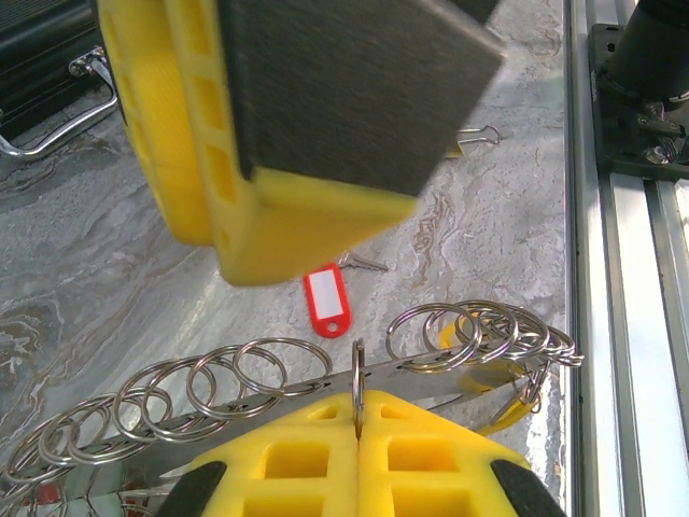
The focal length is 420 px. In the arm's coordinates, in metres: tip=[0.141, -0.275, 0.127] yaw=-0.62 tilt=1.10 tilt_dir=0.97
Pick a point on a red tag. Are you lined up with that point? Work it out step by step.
Red tag: at (324, 284)
Going straight down, the gripper lands at: (365, 498)
Offset right in the picture ~ -0.021 m
Offset up in the picture ~ 0.105 m
Picture right, in the arm's axes = (cos(yaw), sin(yaw)) = (cos(-0.62), sin(-0.62)) = (0.814, -0.581)
Picture up, in the arm's axes = (-sin(yaw), cos(yaw)) = (0.581, 0.814)
Move = offset right * picture right + offset up * picture up = -0.021 * (0.814, -0.581) + 0.105 * (0.581, 0.814) = (0.044, 0.098) m
New position = tip + move = (0.141, -0.275) + (0.044, 0.098) = (0.185, -0.177) m
Length of the move = sqrt(0.044**2 + 0.098**2) = 0.107 m
Lined up (within 0.02 m)? 0.107 >= 0.02, so no
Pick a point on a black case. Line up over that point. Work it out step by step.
Black case: at (44, 32)
Going straight down, the gripper lands at: (365, 498)
Offset right in the picture ~ -0.233 m
Offset up in the picture ~ 0.296 m
Picture right, in the arm's axes = (cos(yaw), sin(yaw)) = (cos(-0.62), sin(-0.62)) = (0.814, -0.581)
Picture up, in the arm's axes = (-sin(yaw), cos(yaw)) = (0.581, 0.814)
Move = offset right * picture right + offset up * picture up = -0.233 * (0.814, -0.581) + 0.296 * (0.581, 0.814) = (-0.018, 0.376) m
New position = tip + move = (0.141, -0.275) + (-0.018, 0.376) = (0.123, 0.101) m
Length of the move = sqrt((-0.018)**2 + 0.376**2) = 0.376 m
Lined up before moving (within 0.02 m)? 0.376 >= 0.02, so no
